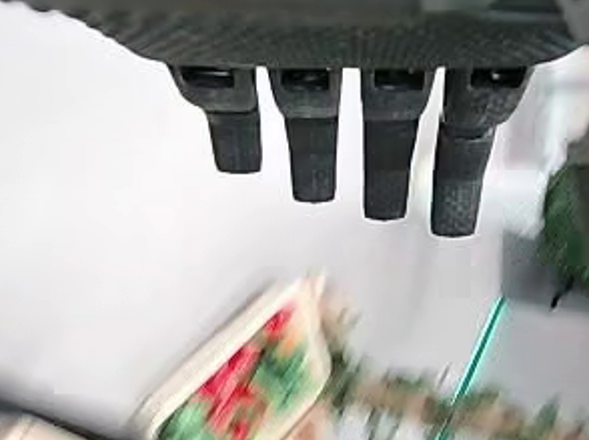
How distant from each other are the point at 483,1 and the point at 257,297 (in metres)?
1.206

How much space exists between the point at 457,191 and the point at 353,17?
95 millimetres

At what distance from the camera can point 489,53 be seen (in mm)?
80

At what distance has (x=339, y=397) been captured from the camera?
1.388 meters

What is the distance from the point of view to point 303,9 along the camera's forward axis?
65 mm

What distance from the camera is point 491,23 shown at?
0.072 m

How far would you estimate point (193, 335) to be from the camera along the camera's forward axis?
110.0 cm

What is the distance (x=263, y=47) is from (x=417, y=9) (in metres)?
0.024

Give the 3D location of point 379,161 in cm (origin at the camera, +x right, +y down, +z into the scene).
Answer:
(2.2, -1.5, 15.0)

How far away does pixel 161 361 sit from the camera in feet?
3.418

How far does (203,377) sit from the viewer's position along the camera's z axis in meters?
1.102

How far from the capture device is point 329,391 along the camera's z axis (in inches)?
54.72

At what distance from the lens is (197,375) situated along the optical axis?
1.096 meters

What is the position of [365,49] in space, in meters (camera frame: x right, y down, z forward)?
(0.010, -0.023, 0.083)

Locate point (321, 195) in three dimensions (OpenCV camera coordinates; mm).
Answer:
(9, -8, 180)
